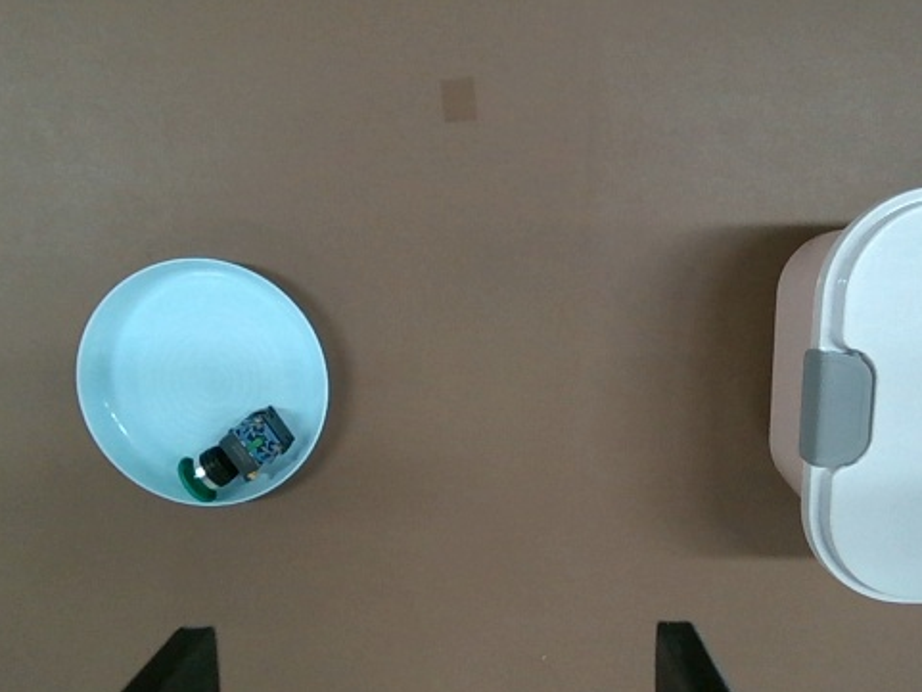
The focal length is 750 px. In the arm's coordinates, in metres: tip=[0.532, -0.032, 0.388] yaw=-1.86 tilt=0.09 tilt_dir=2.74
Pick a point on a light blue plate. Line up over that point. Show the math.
Light blue plate: pixel (196, 344)
Spot straight below the gripper: (480, 348)
Offset right in the picture ≈ -0.213 m
Offset up in the picture ≈ 0.007 m
Picture right, in the arm's axes = (cos(yaw), sin(yaw)) = (cos(-1.86), sin(-1.86)) = (-0.285, -0.958)
Picture up, in the arm's axes = (-sin(yaw), cos(yaw)) = (0.958, -0.285)
Move = offset right * picture right + offset up * picture up = -0.213 * (-0.285, -0.958) + 0.007 * (0.958, -0.285) = (0.067, 0.202) m
Goal = tip + move = (0.532, -0.032) + (0.067, 0.202) = (0.599, 0.170) m
Distance to move = sqrt(0.067^2 + 0.202^2) = 0.213 m
Lined up before the move (within 0.02 m)? 0.213 >= 0.02, so no
